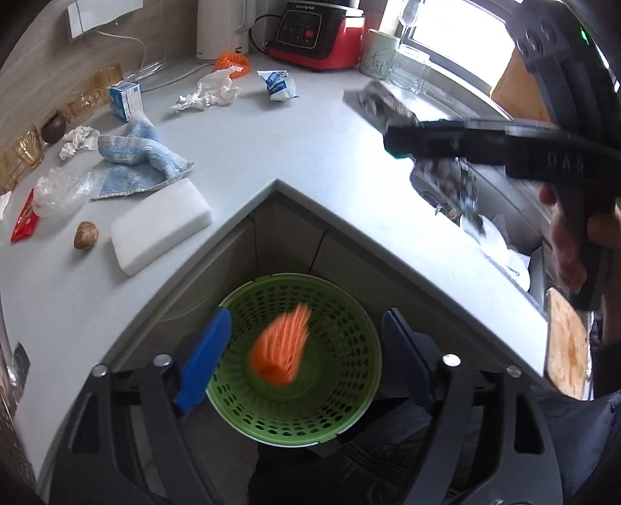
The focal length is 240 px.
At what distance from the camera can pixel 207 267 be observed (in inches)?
9.93

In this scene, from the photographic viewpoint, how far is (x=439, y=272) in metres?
0.229

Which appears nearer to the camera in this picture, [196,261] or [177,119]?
[196,261]

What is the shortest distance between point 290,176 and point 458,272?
0.221 meters

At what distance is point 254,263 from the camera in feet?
1.231

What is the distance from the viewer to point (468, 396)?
51mm

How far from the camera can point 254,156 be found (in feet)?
0.888

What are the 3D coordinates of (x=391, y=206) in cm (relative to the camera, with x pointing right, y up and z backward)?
(10.0, 5.4, -26.3)

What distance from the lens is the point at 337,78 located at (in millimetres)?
449

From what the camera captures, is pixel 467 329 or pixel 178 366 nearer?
pixel 178 366

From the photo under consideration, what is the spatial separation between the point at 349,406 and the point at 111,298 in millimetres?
352

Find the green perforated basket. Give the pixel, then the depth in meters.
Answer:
(349, 311), 0.375 meters

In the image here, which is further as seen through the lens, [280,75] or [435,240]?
[280,75]

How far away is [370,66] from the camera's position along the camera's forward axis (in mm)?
469

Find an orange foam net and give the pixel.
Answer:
(281, 352)

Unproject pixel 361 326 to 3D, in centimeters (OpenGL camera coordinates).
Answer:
(8.8, -11.7, -36.3)

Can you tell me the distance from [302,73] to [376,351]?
0.583 metres

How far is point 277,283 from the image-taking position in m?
0.375

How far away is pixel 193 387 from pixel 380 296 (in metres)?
0.286
